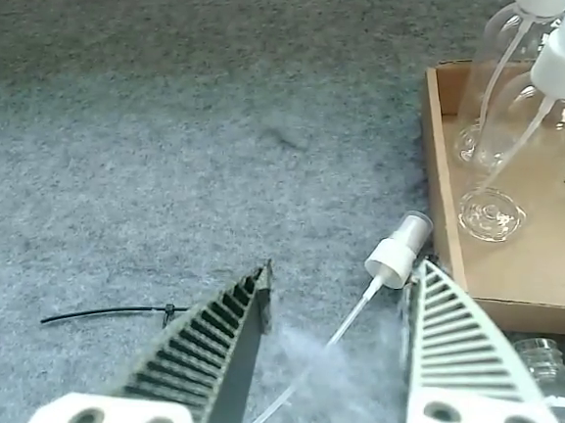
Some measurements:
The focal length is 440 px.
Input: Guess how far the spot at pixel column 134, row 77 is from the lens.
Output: 14 inches.
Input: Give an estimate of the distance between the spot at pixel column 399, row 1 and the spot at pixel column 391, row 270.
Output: 10 inches.
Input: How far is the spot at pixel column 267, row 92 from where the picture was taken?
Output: 13 inches.
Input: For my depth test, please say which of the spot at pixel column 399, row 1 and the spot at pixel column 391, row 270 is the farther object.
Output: The spot at pixel column 399, row 1.
